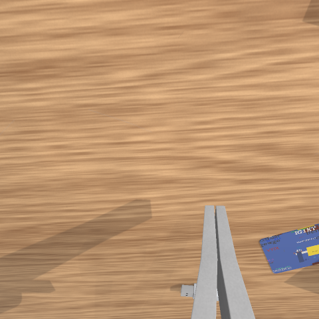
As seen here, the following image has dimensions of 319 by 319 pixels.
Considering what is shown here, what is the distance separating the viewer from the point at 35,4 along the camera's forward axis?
0.106 meters

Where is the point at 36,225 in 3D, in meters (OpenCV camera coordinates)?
(-0.092, 0.051, 0.190)

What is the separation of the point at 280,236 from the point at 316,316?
6.32 inches

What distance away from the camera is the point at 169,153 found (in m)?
0.137

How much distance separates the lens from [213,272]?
0.258 feet

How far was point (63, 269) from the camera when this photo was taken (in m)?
0.222

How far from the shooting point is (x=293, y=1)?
0.086 m

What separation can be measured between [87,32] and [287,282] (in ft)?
0.835

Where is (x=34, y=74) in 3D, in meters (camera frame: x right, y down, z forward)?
(-0.061, -0.043, 0.123)

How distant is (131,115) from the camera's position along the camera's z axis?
127 mm

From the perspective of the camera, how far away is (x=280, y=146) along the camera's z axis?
0.122 metres

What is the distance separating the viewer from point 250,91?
10.9 centimetres

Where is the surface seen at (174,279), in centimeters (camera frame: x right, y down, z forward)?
(1.6, 11.7, 21.4)

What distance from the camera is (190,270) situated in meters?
0.203

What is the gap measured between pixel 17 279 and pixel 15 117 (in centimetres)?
18.1
